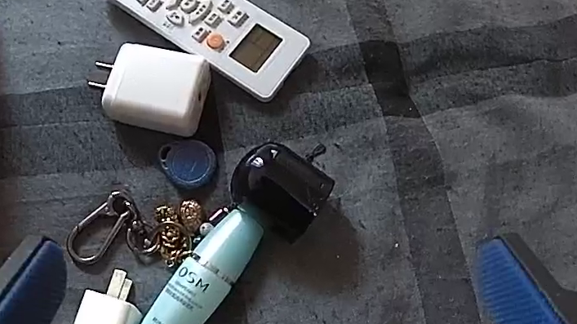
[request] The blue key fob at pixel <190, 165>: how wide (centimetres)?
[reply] ~3.1 centimetres
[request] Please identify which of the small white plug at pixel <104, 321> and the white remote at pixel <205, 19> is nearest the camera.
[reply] the small white plug
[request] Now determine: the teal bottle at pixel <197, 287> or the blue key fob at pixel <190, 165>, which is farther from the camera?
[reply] the blue key fob
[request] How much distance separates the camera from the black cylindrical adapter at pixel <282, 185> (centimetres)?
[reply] ~22.6 centimetres
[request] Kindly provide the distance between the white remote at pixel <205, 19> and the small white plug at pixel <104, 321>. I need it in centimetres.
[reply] ~17.3 centimetres
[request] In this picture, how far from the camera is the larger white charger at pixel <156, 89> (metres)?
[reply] ~0.259 metres
